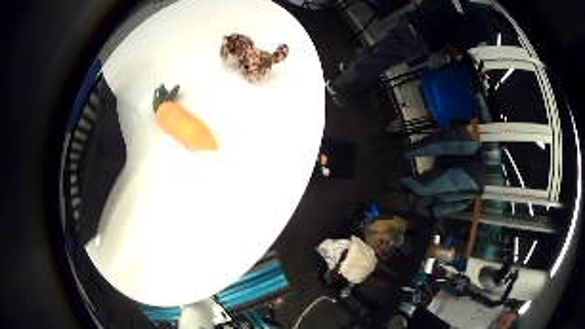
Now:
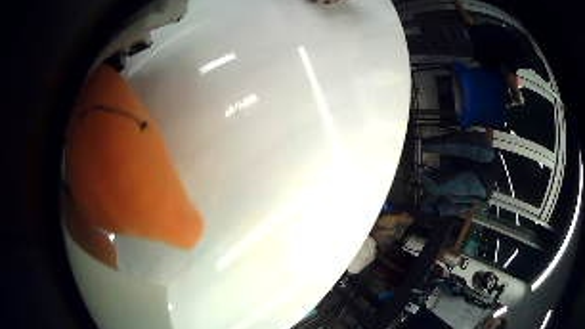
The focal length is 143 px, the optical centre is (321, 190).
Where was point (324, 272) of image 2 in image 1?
[264, 213]
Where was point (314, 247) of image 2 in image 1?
[255, 191]
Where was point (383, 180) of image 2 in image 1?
[300, 160]
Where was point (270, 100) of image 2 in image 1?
[233, 129]
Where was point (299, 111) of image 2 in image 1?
[243, 131]
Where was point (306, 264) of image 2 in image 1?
[251, 202]
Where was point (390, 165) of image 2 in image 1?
[306, 152]
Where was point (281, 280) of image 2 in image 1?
[237, 208]
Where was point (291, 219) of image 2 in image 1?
[241, 172]
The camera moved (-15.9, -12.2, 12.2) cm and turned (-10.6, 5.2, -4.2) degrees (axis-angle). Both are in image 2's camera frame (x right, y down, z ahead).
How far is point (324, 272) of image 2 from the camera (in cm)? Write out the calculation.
In image 1: (264, 213)
Lens distortion: too large to triangulate
Depth by eye ≈ 17.2 cm
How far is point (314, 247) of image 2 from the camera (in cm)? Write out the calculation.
In image 1: (255, 191)
Lens distortion: small
Corrected for the turn = (255, 191) rotated by (10.6, -5.2, 4.2) degrees = (238, 158)
Parallax in y = 158 - 247 = -89 px
Pixels from centre = 158 - 190 = -32 px
Depth = (focal length · move down - pixels from centre · move ahead) / parallax = (143 · (-12.2) - (-32) · 12.2) / (-89) = (-1744.6 - (-390.4)) / (-89) = -1354.2 / (-89) = 15.2 cm
